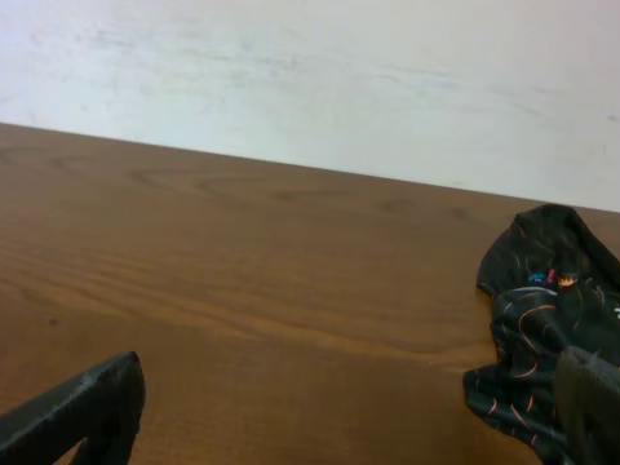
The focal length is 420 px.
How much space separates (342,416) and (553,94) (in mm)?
470

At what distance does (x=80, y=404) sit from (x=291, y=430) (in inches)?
8.26

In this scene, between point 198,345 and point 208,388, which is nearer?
point 208,388

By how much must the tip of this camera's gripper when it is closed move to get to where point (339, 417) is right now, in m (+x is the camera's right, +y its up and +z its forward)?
(0.011, -0.086, 0.177)

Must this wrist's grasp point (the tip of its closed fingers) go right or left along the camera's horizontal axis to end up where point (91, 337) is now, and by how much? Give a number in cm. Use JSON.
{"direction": "left", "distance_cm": 16.8}

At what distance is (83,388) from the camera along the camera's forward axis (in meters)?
0.079

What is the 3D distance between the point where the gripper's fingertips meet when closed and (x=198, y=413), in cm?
20.9

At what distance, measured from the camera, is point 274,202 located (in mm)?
520

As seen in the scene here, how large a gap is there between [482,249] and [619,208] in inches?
10.59

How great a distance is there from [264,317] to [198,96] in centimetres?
38.1

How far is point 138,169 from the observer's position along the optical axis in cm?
57.0

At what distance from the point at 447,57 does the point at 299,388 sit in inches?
16.94

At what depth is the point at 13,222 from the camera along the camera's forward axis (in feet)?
1.462

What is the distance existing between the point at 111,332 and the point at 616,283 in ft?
1.481

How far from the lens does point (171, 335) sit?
32.7 cm

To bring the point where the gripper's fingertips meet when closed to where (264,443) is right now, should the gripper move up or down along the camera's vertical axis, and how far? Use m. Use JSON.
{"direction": "down", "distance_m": 0.093}

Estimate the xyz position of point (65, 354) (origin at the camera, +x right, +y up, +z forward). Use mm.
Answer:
(-170, -85, 306)

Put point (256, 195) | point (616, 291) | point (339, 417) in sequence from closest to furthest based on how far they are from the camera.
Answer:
point (339, 417)
point (616, 291)
point (256, 195)

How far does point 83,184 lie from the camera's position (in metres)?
0.527

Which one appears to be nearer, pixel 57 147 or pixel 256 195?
pixel 256 195

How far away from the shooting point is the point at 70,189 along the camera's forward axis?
1.681 feet

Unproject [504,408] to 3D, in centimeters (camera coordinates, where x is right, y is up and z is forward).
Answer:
(13.3, -12.0, 27.5)

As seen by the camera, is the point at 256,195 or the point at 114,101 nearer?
the point at 256,195

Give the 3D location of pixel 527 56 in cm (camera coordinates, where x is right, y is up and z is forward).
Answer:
(26.6, 21.5, 48.7)

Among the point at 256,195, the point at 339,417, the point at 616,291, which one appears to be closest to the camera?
the point at 339,417

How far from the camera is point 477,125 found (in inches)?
21.24

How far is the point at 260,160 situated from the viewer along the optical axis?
2.050ft
